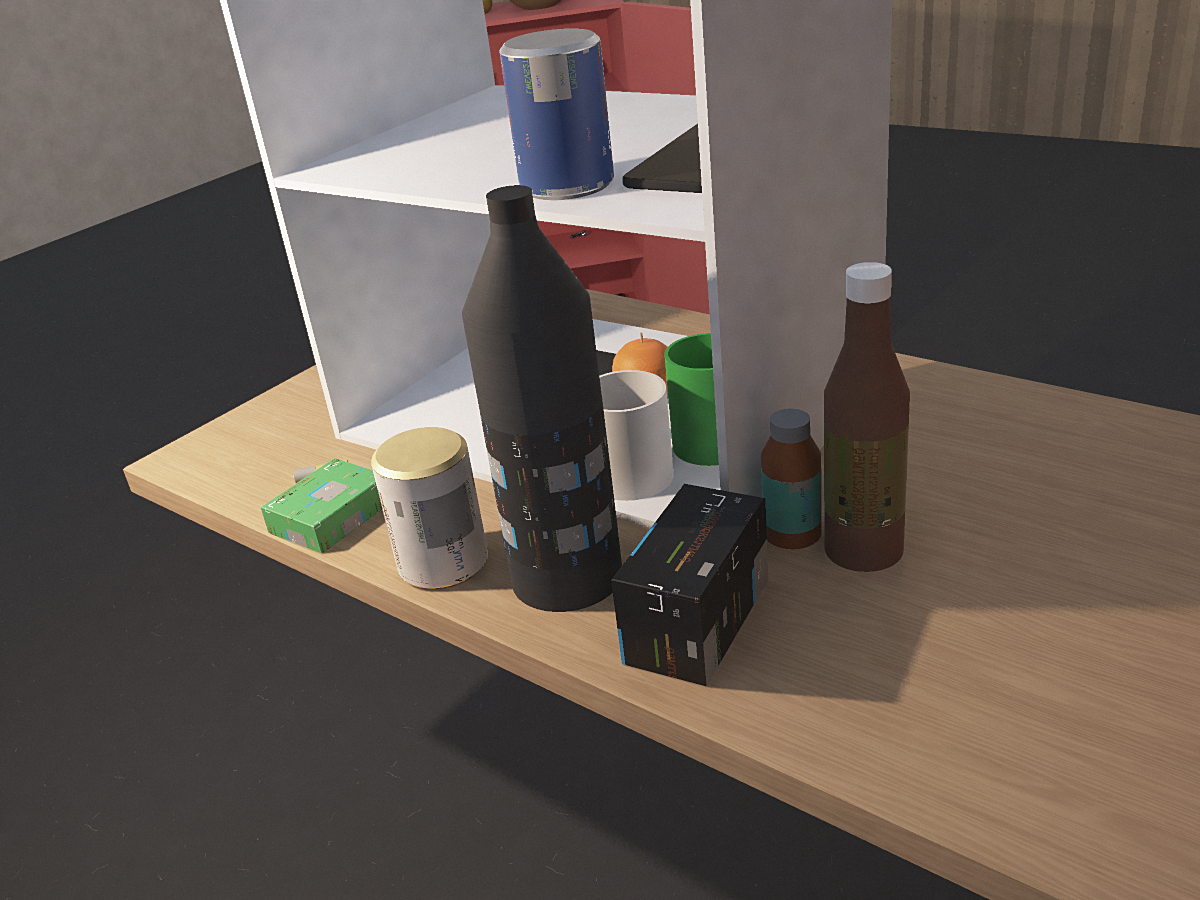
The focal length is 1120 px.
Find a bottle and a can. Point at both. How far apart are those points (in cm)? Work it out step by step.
Bottle: at (791, 481), depth ~ 85.1 cm
Can: at (430, 507), depth ~ 84.5 cm
Gap across the image ~ 27.3 cm
Depth gap = 85.1 - 84.5 = 0.6 cm
Total distance = sqrt(gap across the image**2 + depth gap**2) = sqrt(27.3**2 + 0.6**2) = 27.3 cm
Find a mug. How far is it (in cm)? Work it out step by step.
Location: (637, 433)
Edges: (631, 370), (646, 497)
Span in the image = sqrt((646 - 631)**2 + (497 - 370)**2) = 128 px
Real span ~ 11.1 cm
Distance from the camera = focal length * real span / span in the image = 1120 * 11.1 / 128 = 97.1 cm
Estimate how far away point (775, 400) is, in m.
0.90
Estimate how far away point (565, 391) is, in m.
0.76
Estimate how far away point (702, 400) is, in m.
0.95
